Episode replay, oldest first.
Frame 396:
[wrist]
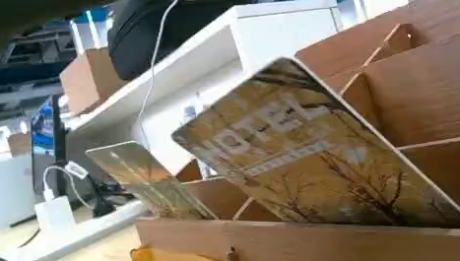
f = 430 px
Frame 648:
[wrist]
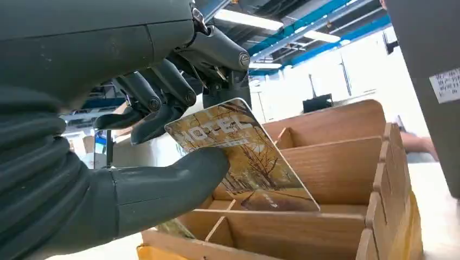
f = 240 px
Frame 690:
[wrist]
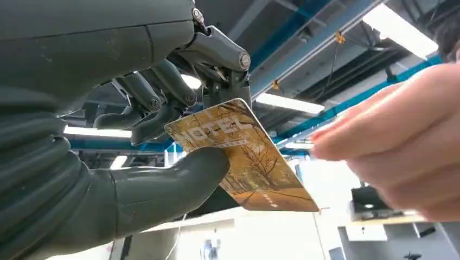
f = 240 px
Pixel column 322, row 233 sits 48.7 centimetres from the camera.
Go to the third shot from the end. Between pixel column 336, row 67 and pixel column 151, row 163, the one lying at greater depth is pixel column 336, row 67.
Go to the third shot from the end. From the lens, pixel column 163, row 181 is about 18.3 centimetres away.
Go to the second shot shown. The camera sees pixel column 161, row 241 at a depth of 20.2 centimetres.
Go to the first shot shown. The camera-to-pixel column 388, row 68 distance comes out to 21.1 centimetres.
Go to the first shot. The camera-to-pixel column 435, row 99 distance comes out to 20.0 centimetres.
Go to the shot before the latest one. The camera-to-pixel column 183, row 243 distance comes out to 18.0 centimetres.
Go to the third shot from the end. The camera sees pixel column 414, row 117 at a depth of 21.0 centimetres.
